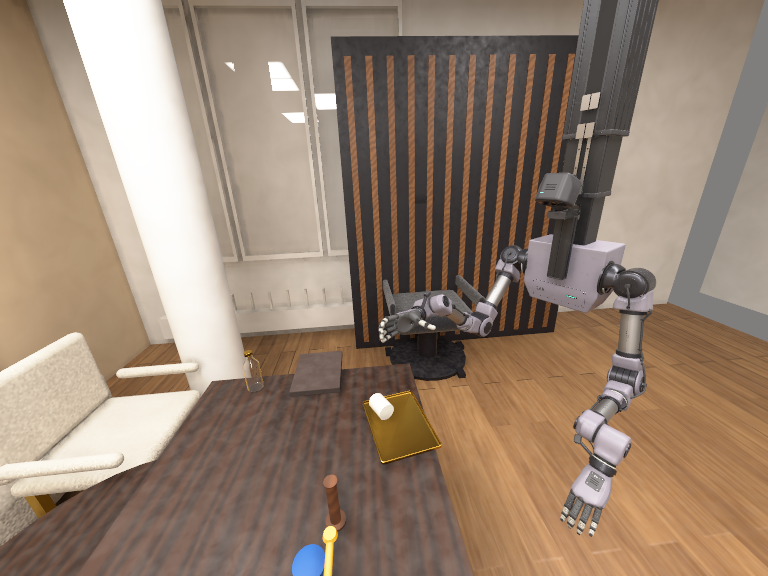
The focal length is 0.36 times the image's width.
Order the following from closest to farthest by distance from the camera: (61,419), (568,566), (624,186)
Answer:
(568,566)
(61,419)
(624,186)

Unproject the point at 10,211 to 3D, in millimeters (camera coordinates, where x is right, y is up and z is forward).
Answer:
(-2570, 526, 2047)

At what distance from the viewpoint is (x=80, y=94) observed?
97.36 inches

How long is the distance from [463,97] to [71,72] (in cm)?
317.8

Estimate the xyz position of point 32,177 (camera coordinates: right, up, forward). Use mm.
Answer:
(-2602, 818, 2202)

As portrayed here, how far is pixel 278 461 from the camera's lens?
3.301 ft

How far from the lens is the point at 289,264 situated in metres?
3.14

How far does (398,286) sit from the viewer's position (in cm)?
284.6

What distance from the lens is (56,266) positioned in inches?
91.79

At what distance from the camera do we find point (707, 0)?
2667mm

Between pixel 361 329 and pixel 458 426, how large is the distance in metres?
1.30

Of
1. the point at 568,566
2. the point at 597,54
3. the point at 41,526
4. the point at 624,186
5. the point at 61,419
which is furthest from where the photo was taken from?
the point at 624,186

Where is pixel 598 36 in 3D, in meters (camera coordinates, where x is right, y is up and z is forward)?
(0.662, 0.776, 0.919)

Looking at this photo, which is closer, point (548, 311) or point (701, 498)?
point (701, 498)

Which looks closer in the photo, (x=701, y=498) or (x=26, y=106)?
(x=701, y=498)

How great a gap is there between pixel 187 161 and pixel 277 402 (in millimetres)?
1363

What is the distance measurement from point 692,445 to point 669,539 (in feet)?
2.53

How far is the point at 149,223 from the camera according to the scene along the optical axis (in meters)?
1.59

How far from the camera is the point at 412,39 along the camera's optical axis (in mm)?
2188

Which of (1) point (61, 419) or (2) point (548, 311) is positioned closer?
(1) point (61, 419)

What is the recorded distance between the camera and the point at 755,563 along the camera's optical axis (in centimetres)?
130.3

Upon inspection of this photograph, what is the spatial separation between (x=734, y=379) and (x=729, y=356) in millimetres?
427

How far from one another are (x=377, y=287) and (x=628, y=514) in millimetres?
2182
